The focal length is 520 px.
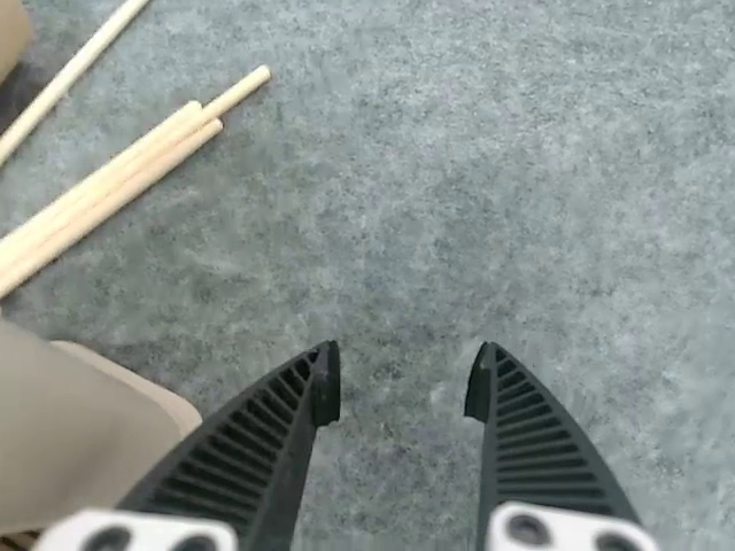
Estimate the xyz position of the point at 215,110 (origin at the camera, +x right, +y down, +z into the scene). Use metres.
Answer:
(-0.058, -0.063, 0.204)

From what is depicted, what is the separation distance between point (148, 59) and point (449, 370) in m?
0.173

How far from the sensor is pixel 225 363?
0.576ft

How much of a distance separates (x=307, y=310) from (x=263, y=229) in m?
0.035

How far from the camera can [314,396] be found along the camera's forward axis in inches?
4.45

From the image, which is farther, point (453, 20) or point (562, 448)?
point (453, 20)

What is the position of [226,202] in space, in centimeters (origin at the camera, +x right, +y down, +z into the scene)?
(-5.1, -2.6, 19.5)

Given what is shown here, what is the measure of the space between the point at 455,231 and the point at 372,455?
0.086m

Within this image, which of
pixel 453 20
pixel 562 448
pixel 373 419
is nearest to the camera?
pixel 562 448

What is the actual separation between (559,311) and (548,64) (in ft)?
0.371

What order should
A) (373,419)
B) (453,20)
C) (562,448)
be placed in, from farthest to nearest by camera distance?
1. (453,20)
2. (373,419)
3. (562,448)

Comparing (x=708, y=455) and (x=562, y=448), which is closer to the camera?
(x=562, y=448)

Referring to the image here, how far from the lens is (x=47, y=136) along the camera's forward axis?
7.88 inches

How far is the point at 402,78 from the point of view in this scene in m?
0.222

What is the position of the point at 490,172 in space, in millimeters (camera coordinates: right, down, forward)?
(51, -39, 209)

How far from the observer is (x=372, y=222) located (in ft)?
0.646

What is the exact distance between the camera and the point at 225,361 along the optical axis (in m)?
0.176

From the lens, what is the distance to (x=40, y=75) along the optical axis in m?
0.209

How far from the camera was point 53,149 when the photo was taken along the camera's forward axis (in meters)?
0.198

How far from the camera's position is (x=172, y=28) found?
221 mm

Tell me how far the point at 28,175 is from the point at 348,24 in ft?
0.469

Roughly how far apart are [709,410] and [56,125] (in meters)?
0.261

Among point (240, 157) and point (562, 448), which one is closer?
point (562, 448)
